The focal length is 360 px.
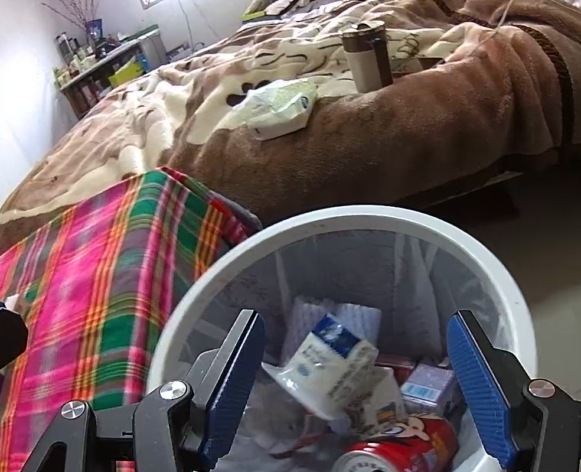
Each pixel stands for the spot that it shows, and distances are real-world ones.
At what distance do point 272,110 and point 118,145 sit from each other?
1.529ft

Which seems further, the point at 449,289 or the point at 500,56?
the point at 500,56

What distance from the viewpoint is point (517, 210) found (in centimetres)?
81.4

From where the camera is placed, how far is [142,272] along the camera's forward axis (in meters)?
0.327

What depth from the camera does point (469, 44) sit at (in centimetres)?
58.3

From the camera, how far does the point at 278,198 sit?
546 millimetres

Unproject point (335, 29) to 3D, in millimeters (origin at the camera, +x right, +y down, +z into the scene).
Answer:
(114, -623, 973)

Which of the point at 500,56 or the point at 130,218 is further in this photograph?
the point at 500,56

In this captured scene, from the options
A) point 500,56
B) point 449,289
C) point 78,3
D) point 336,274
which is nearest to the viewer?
point 449,289

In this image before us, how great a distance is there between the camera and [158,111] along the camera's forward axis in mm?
827

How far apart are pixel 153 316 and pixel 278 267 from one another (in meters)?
0.118

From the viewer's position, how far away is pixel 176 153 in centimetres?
63.3

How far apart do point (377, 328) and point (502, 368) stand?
0.646 feet

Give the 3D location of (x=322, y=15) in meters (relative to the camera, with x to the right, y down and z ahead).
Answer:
(0.097, -0.904, 1.304)

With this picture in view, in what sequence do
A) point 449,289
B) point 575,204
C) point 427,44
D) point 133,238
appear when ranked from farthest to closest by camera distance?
point 575,204 > point 427,44 > point 133,238 > point 449,289

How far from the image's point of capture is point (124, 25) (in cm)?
216.1

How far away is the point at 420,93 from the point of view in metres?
0.519

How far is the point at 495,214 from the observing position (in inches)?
32.84

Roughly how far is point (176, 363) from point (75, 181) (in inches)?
28.74

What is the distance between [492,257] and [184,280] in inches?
11.79

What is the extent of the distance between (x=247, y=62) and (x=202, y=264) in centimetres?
56.0

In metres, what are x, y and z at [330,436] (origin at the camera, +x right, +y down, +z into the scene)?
(0.026, 0.154, 0.249)

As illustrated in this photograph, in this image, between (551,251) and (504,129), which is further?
(551,251)
